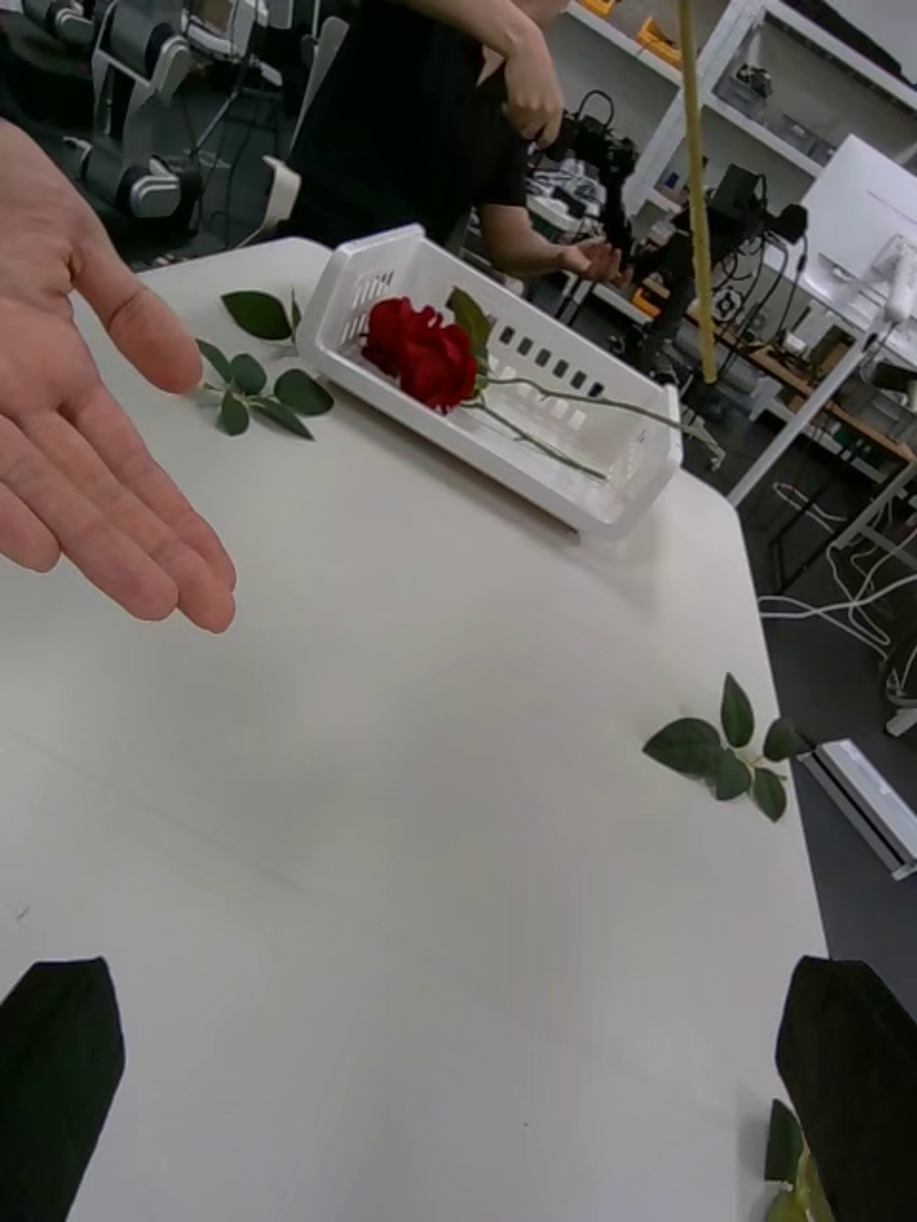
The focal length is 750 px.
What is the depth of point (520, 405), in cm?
91.8
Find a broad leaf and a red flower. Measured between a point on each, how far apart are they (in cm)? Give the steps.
Broad leaf: pixel (262, 316), depth: about 73.3 cm
Red flower: pixel (430, 363), depth: about 75.4 cm
Gap across the image: about 16.9 cm
Depth gap = 75.4 - 73.3 = 2.1 cm
Distance = sqrt(gap across the image^2 + depth gap^2) = sqrt(16.9^2 + 2.1^2) = 17.0 cm
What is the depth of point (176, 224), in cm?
236.6
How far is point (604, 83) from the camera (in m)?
4.886
